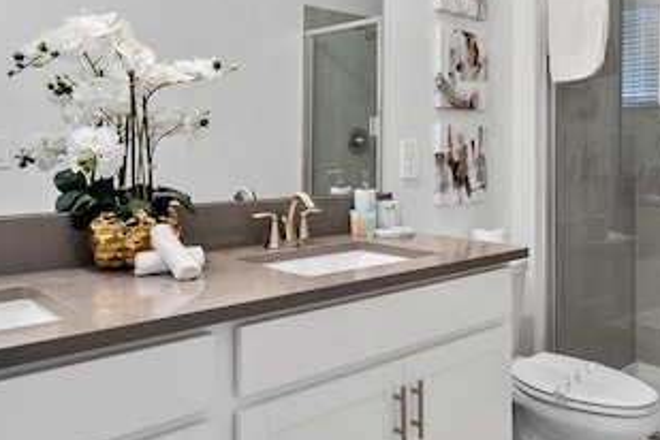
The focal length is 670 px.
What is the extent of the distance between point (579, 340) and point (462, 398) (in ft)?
4.69

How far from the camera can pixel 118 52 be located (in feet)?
4.77

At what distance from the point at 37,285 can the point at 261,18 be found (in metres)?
0.89

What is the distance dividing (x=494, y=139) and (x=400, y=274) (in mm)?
1296

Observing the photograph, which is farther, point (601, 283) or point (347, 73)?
point (601, 283)

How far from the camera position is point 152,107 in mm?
1599

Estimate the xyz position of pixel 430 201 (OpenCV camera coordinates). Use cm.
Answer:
(35, -7, 230)

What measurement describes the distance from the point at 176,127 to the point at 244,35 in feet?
1.09

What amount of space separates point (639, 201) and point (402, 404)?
183 centimetres

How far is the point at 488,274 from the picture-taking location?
170cm

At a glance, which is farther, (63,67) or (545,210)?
(545,210)

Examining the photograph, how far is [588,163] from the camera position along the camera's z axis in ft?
9.12

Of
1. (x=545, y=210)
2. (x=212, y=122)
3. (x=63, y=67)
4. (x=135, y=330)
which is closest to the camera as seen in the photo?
(x=135, y=330)

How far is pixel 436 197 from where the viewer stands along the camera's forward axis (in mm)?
2312

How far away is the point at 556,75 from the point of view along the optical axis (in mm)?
2584

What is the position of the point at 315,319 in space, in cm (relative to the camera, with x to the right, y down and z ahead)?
(-3, 18, 132)

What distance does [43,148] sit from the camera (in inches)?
57.3

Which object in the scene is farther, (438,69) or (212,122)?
(438,69)

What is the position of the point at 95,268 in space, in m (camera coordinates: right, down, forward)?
(-0.50, 0.10, 1.51)

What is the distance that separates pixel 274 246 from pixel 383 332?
1.53 ft

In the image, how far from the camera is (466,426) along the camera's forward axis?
167cm

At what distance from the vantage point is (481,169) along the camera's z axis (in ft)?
8.18

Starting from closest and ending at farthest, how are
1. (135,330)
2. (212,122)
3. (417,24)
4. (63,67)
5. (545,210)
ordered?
(135,330) < (63,67) < (212,122) < (417,24) < (545,210)
